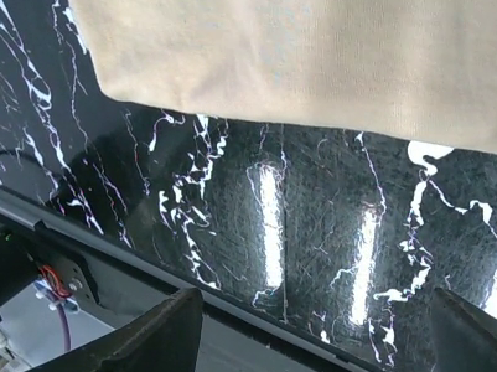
Left/right offset of the tan cloth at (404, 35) with respect to the end effector? (in millimetres) Answer: Right by 30 millimetres
